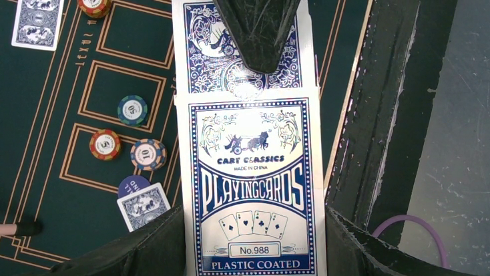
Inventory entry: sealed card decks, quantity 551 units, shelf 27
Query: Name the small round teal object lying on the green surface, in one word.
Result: Chip
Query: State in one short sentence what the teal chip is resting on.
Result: The teal chip is on the dark green table surface.
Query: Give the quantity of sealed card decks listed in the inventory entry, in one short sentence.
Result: The quantity listed is 551 units.
Query: Which object has the greater depth, the orange chip located at (105, 144) or the blue-and-white card box located at (253, 194)?
Result: orange chip
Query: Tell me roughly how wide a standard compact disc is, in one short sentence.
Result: A standard compact disc is about 12 centimetres in diameter.
Query: How wide is the orange chip located at (105, 144), for grasping purposes, in cm? Round it. Leave out the unit.
Result: 4
Query: So how far away from us is the teal chip located at (132, 110) in this picture, in cm? Round it. Leave out the unit.
Result: 38
Query: What width must the gripper clear to close on the blue-and-orange chip located at (148, 154), in cm? Round it. Leave out the unit.
Result: 5
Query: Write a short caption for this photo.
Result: A gripper hovers over a blue-and-white playing card box on a green gaming table scattered with chips.
